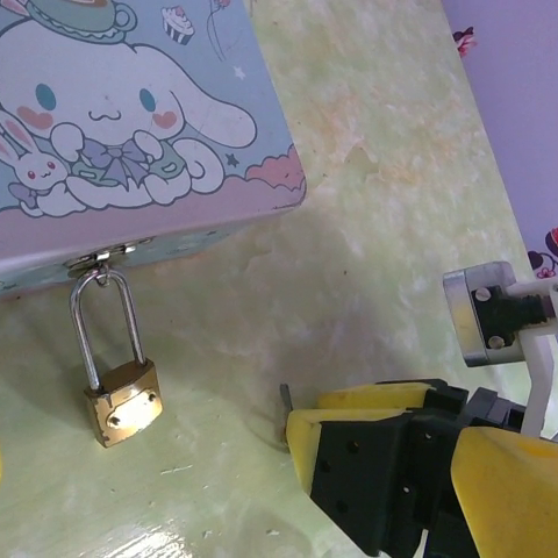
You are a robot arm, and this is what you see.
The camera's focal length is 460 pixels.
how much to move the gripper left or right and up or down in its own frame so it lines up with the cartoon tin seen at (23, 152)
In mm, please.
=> left: 55, up: 42
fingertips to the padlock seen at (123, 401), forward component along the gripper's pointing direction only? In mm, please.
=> 64
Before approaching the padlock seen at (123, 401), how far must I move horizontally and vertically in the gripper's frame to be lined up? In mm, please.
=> left: 40, down: 57
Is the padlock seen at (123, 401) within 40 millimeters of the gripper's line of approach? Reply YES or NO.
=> NO
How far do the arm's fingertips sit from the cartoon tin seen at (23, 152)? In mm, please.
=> 88
